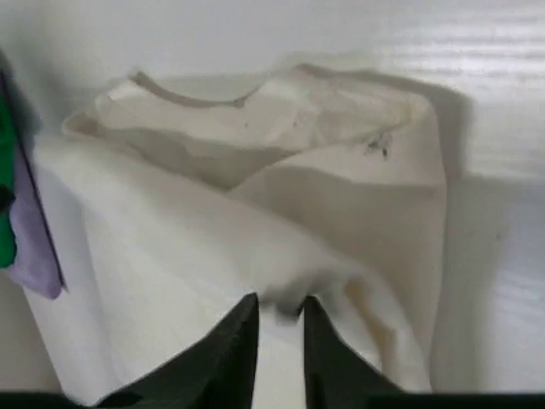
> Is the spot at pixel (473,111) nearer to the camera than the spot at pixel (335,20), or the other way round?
the spot at pixel (473,111)
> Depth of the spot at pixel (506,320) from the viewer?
17 centimeters
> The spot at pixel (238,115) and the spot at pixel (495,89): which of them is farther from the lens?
the spot at pixel (238,115)
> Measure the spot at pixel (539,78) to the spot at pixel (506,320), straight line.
8 centimeters
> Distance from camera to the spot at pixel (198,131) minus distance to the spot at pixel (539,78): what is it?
12 centimeters
